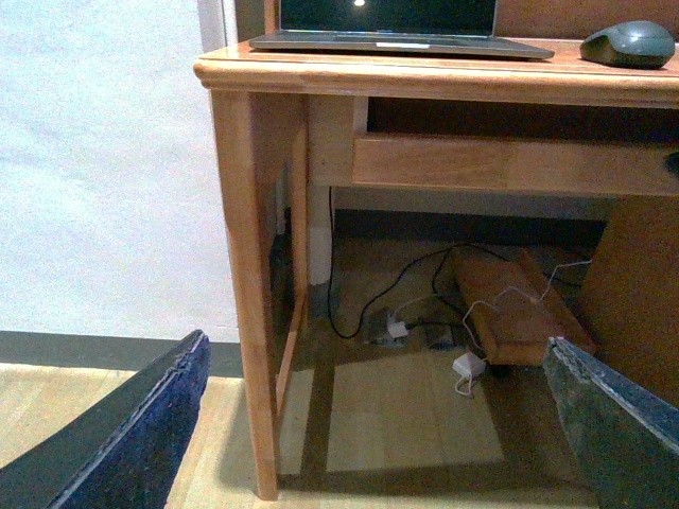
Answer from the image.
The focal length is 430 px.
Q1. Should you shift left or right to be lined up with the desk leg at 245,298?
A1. left

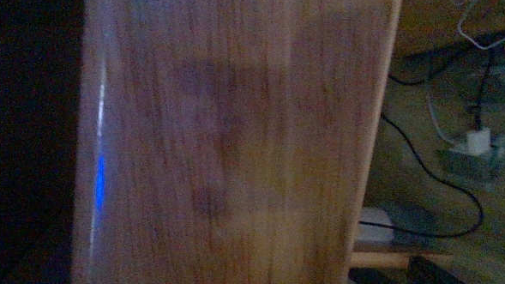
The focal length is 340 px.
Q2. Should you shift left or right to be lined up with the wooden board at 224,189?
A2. left

